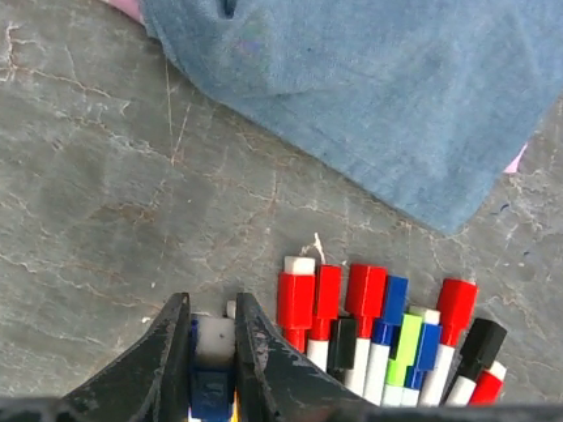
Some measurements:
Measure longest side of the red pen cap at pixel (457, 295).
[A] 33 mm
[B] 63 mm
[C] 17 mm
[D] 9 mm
A

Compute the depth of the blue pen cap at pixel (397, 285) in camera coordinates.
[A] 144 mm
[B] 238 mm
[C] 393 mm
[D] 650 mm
B

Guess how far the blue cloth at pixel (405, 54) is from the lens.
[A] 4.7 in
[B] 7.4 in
B

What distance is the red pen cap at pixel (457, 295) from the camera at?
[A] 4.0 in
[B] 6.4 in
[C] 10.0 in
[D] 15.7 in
C

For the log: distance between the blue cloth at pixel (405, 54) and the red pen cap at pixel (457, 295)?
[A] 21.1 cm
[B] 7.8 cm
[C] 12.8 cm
C

